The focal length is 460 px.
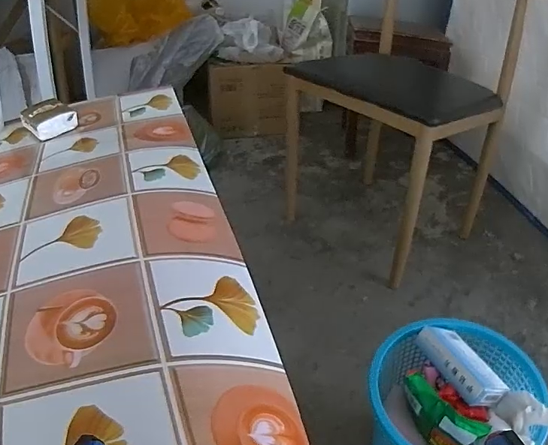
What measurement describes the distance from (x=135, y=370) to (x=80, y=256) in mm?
120

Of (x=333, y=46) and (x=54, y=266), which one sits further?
(x=333, y=46)

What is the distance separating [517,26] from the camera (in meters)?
0.840

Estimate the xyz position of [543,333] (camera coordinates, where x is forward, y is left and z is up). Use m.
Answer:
(0.869, -0.590, -0.221)

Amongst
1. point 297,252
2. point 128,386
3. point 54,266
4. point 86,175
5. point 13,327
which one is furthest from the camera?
point 297,252

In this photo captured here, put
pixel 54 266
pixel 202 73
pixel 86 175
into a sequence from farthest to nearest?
pixel 202 73 → pixel 86 175 → pixel 54 266

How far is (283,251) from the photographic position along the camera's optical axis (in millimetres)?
1083

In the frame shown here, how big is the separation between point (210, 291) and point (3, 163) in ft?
1.146

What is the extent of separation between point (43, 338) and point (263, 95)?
1.423 m

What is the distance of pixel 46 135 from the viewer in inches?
20.36

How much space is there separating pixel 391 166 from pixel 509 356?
96.4 cm

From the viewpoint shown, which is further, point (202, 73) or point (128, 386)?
point (202, 73)

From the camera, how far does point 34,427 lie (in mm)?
194

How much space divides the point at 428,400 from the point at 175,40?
4.373 ft

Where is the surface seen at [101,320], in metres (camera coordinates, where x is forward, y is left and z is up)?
(0.259, 0.103, -0.055)

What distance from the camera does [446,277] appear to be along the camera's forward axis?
101.9 cm

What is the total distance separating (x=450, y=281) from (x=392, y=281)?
0.152 m

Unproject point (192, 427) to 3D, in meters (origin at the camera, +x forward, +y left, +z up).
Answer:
(0.202, 0.040, -0.096)

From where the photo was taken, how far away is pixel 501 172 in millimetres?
1357

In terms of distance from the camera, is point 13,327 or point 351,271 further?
point 351,271

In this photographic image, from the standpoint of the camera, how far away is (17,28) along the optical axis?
1602 mm

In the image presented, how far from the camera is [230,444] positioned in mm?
201

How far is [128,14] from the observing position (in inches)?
64.55
